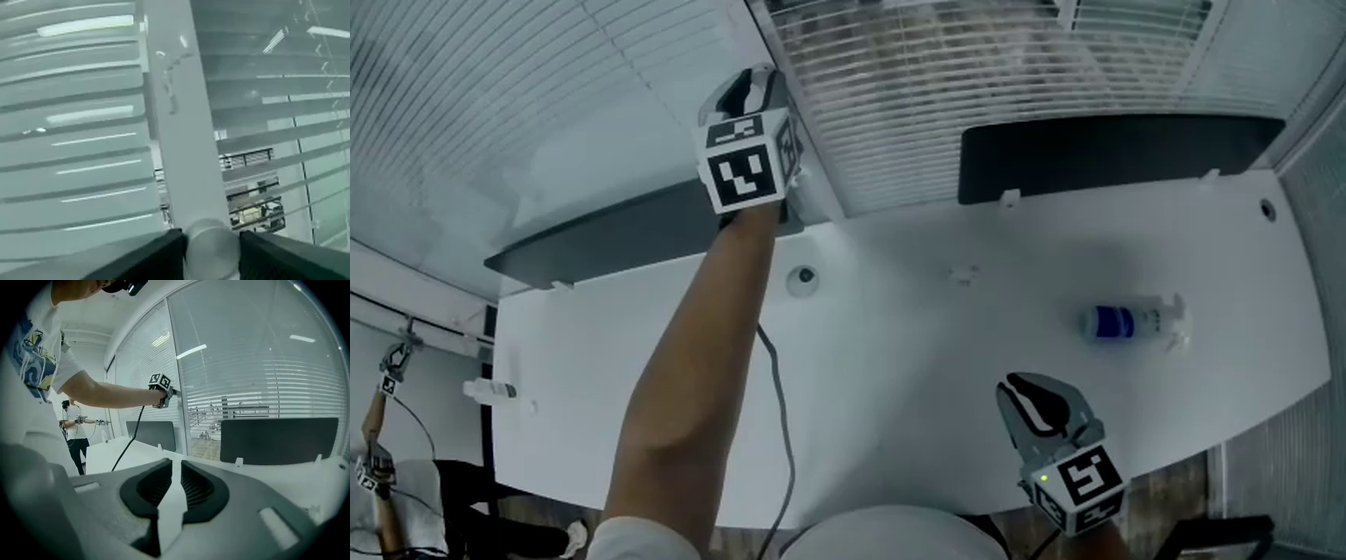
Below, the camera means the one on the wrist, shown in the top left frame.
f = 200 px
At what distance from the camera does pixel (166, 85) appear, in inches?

I'd say 4.5 inches.

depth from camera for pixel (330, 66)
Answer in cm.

Depth: 17.1 centimetres.

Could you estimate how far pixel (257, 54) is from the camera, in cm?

Estimated at 15.7 centimetres.

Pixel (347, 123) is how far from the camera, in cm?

It's 16.7 centimetres away.

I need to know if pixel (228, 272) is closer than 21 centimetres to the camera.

Yes

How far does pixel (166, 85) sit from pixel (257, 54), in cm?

Estimated: 9.7 centimetres.

